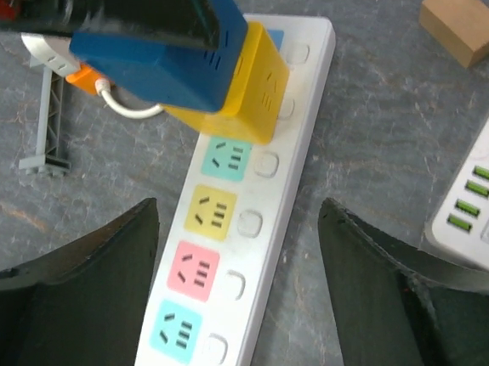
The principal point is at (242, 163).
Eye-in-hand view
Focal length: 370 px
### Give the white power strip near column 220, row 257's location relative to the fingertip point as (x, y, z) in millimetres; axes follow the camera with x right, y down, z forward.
(-13, 47, 99)

